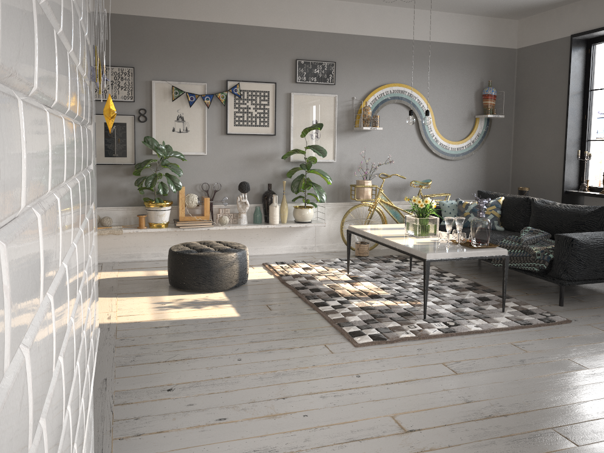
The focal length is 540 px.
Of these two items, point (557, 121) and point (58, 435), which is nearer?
point (58, 435)

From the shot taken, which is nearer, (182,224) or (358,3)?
(182,224)

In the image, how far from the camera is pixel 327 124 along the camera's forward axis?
20.9 feet

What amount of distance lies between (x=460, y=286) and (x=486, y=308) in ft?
2.18

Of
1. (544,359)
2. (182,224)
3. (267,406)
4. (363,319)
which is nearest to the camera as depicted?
(267,406)

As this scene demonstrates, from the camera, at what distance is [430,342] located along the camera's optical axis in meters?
3.58

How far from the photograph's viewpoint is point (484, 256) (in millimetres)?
4066

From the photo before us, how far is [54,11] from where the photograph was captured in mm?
737

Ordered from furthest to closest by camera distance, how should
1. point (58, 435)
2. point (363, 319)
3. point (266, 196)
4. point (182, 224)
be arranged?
1. point (266, 196)
2. point (182, 224)
3. point (363, 319)
4. point (58, 435)

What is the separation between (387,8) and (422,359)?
4658mm

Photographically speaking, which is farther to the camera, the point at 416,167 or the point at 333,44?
the point at 416,167

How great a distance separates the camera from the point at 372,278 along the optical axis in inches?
205

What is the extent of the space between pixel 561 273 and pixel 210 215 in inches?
142

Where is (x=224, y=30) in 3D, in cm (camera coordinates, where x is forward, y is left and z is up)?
(584, 86, 217)

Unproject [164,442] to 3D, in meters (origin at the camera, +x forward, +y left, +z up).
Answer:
(2.36, 0.59, -0.92)

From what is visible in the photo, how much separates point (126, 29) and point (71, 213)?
5195 mm

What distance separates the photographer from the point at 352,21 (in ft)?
20.6

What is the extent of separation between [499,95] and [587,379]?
4917 mm

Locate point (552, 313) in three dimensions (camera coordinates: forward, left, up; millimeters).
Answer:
(4205, -1933, -670)

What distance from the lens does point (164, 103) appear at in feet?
18.8

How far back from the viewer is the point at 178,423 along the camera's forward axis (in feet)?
8.23

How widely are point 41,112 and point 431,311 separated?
3858mm

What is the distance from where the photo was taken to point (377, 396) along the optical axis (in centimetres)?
281
